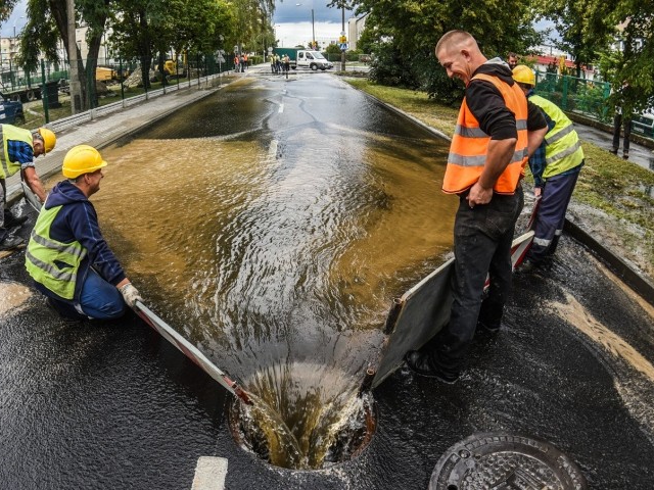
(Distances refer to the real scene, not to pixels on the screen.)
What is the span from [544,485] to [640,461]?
67 centimetres

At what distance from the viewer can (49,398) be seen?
3.88 metres

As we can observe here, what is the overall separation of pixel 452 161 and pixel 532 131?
1114 mm

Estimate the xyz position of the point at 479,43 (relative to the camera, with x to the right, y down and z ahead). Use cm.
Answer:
(472, -624, 1796)

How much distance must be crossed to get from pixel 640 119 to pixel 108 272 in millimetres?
13768

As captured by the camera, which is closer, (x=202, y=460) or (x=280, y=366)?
(x=202, y=460)

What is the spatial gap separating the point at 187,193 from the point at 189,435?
207 inches

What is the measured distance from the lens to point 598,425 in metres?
3.64

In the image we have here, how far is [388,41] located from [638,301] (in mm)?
25629

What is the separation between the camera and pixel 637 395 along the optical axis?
395 centimetres

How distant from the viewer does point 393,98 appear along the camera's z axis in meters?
22.4

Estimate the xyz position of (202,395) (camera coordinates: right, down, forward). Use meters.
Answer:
(-0.83, 1.01, 3.87)

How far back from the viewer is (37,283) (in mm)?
4998

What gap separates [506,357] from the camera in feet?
14.3

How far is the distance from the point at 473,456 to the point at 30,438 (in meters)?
2.64

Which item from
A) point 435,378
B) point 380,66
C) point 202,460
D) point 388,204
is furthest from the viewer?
point 380,66

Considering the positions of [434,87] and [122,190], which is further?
[434,87]

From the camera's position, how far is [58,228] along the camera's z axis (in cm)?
443

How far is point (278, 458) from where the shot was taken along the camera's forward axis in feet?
11.0

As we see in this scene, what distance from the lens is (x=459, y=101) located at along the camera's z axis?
20.7 m

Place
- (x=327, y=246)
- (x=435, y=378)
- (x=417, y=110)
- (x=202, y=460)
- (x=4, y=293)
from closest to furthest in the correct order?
1. (x=202, y=460)
2. (x=435, y=378)
3. (x=4, y=293)
4. (x=327, y=246)
5. (x=417, y=110)

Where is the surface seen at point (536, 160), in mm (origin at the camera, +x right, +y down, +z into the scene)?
(2036, -818, 5640)
